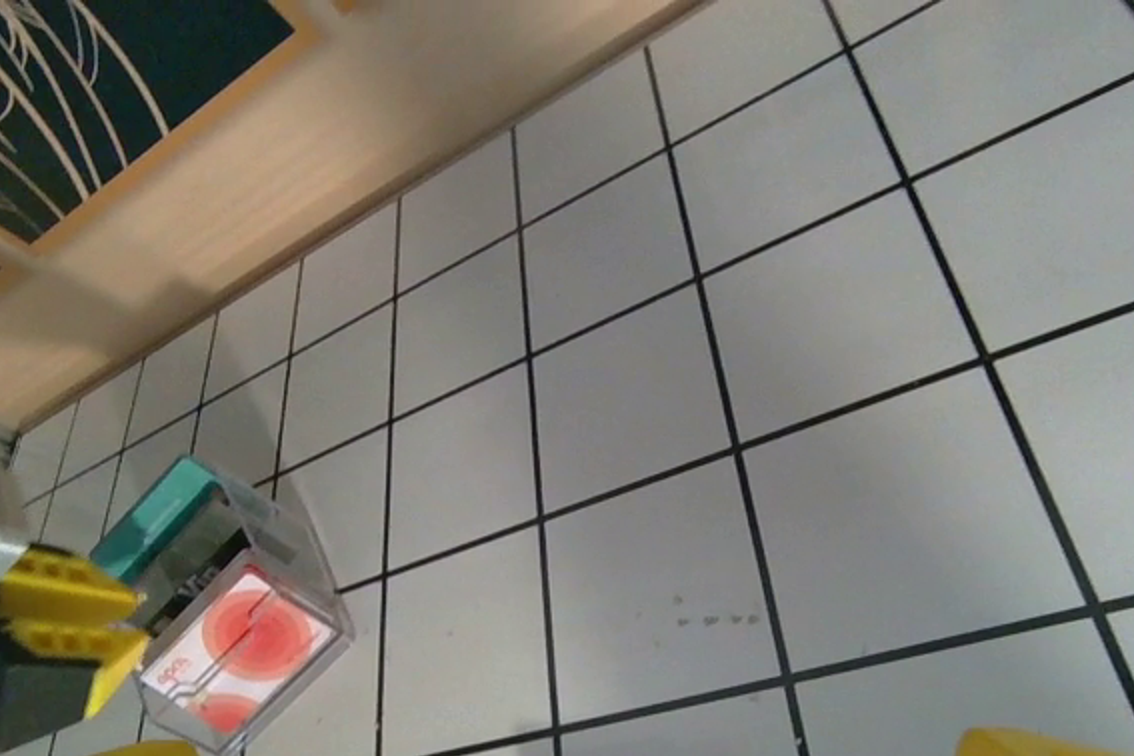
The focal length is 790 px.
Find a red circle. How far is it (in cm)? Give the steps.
Pixel: (257, 631)
Endpoints: (223, 601), (292, 670)
Size in pixels = √((292 - 223)² + (670 - 601)²) = 98 px
True size ≈ 5.1 cm
Depth = focal length · true size / size in pixels = 790 · 5.1 / 98 = 41.1 cm
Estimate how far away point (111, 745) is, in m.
0.49
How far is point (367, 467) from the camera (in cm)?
46.7
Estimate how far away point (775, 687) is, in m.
0.29
